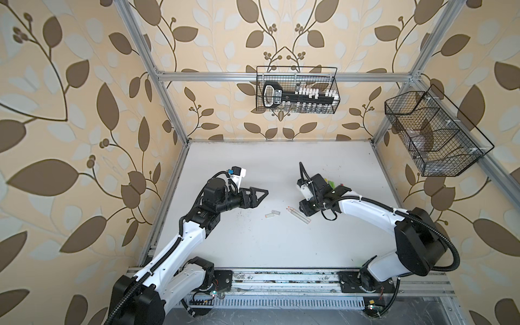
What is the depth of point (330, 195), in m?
0.64
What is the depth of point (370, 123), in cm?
117.0
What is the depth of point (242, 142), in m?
1.24
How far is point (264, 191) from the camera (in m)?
0.72
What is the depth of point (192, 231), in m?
0.54
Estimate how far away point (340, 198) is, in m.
0.61
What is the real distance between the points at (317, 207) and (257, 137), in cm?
66.1
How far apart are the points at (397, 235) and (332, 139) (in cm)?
88.3
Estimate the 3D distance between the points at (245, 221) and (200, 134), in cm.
65.0
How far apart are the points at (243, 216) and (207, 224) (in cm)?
37.7
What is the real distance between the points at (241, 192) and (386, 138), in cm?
97.3
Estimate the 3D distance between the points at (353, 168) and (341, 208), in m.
0.56
